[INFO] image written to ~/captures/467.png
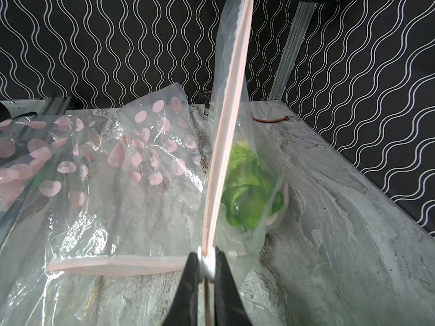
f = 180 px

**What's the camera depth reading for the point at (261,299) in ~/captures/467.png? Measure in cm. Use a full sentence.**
The camera sees the point at (261,299) in ~/captures/467.png at a depth of 25.8 cm.

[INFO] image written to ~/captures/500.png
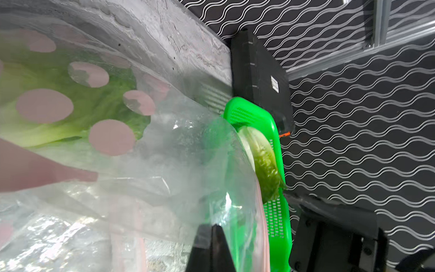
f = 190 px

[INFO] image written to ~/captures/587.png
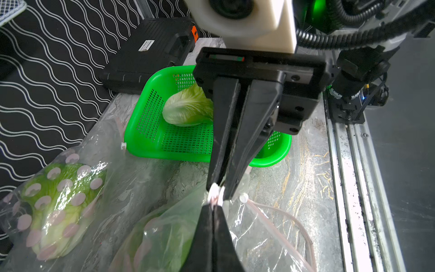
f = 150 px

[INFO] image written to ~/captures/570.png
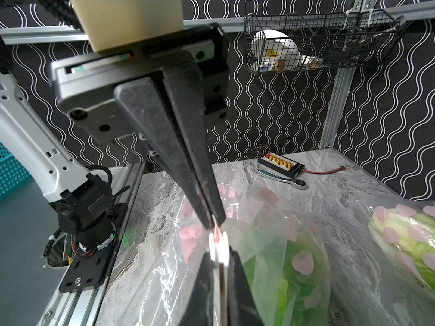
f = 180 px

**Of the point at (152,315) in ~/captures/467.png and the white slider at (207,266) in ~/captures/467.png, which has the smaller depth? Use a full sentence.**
In the depth comparison of the point at (152,315) in ~/captures/467.png and the white slider at (207,266) in ~/captures/467.png, the closer one is the white slider at (207,266) in ~/captures/467.png.

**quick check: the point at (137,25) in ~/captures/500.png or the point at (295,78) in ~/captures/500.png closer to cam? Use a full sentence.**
Of the two, the point at (137,25) in ~/captures/500.png and the point at (295,78) in ~/captures/500.png, the one nearest the camera is the point at (137,25) in ~/captures/500.png.

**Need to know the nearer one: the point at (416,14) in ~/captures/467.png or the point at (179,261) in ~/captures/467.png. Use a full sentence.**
Of the point at (179,261) in ~/captures/467.png and the point at (416,14) in ~/captures/467.png, the one nearer the lens is the point at (179,261) in ~/captures/467.png.

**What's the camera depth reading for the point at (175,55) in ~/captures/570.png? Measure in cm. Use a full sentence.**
From the lens, the point at (175,55) in ~/captures/570.png is about 10.3 cm away.

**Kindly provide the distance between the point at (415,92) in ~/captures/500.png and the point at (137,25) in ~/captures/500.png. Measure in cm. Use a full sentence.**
The real-world distance between the point at (415,92) in ~/captures/500.png and the point at (137,25) in ~/captures/500.png is approximately 83.0 cm.

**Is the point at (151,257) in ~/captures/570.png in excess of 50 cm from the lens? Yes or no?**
no

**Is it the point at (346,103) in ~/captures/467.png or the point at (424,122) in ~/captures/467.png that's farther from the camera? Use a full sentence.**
Of the point at (346,103) in ~/captures/467.png and the point at (424,122) in ~/captures/467.png, the one with the larger depth is the point at (346,103) in ~/captures/467.png.

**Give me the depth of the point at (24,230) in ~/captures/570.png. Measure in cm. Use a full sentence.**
Seen from the camera, the point at (24,230) in ~/captures/570.png lies at a depth of 45.9 cm.

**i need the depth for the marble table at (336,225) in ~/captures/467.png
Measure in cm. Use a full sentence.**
Relative to the camera, the marble table at (336,225) in ~/captures/467.png sits at a depth of 36.1 cm.

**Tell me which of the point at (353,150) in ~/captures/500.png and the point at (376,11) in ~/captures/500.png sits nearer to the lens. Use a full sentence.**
Out of the point at (353,150) in ~/captures/500.png and the point at (376,11) in ~/captures/500.png, closest to the camera is the point at (376,11) in ~/captures/500.png.

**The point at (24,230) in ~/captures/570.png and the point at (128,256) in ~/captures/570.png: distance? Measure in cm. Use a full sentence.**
Going straight from the point at (24,230) in ~/captures/570.png to the point at (128,256) in ~/captures/570.png covers 29.1 cm.

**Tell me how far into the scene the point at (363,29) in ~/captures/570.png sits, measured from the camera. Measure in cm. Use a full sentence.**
The point at (363,29) in ~/captures/570.png lies at roughly 50.3 cm from the camera.

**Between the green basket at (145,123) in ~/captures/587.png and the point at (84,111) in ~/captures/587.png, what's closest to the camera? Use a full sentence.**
Comparing the green basket at (145,123) in ~/captures/587.png and the point at (84,111) in ~/captures/587.png, the smaller distance from the camera belongs to the green basket at (145,123) in ~/captures/587.png.

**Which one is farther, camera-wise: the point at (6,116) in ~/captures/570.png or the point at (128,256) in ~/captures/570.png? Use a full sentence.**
As for the point at (6,116) in ~/captures/570.png and the point at (128,256) in ~/captures/570.png, the farther away is the point at (128,256) in ~/captures/570.png.

